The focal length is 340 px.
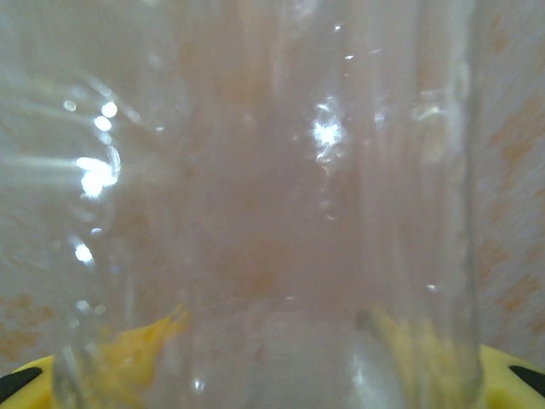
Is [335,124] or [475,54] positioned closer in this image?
[335,124]

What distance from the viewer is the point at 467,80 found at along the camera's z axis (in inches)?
8.28

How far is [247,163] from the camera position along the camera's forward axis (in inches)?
4.56

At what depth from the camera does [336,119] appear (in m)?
0.124

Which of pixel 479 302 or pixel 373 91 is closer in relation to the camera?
pixel 373 91

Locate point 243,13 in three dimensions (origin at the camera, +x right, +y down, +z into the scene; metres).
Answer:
(-0.009, -0.065, 0.113)

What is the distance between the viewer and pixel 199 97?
0.115 metres

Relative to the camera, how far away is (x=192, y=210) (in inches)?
4.54

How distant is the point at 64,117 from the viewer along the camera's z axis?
118mm

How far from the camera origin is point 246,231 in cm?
11.7

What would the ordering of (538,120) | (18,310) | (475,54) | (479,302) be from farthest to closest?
(479,302) > (538,120) > (475,54) > (18,310)

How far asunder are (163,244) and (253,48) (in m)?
0.074

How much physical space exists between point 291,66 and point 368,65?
3.4 cm

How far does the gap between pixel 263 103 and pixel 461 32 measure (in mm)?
158

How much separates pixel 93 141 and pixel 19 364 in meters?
0.149

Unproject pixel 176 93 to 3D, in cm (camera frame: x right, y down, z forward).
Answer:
(-3.2, -3.9, 11.6)

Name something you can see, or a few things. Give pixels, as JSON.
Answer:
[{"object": "clear plastic bottle", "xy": [272, 212]}]

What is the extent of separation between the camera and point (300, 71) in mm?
118
